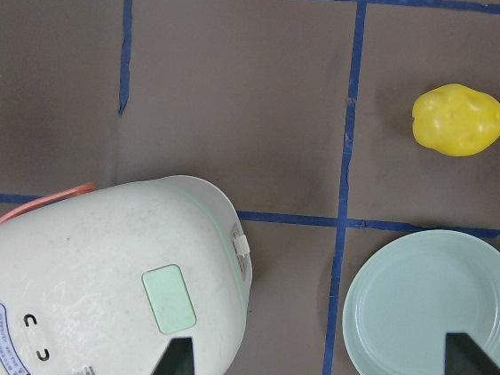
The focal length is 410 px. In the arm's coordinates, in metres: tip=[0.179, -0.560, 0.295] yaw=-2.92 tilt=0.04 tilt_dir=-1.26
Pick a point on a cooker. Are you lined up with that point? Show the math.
Cooker: at (115, 283)
Where the gripper would land: (299, 232)
Gap right in the picture ≈ -0.125 m
Gap up in the picture ≈ -0.005 m
Picture right, in the arm's axes = (cos(yaw), sin(yaw)) = (cos(-2.92), sin(-2.92)) = (-0.976, -0.220)
Picture up, in the arm's axes = (-sin(yaw), cos(yaw)) = (0.220, -0.976)
Move = gap right × picture right + gap up × picture up = -0.125 × (-0.976, -0.220) + (-0.005) × (0.220, -0.976) = (0.121, 0.032) m
Goal = tip + move = (0.179, -0.560) + (0.121, 0.032) = (0.300, -0.528) m
Distance to move = √(0.121² + 0.032²) = 0.125 m
Lined up (within 0.02 m)? 0.125 ≥ 0.02, so no
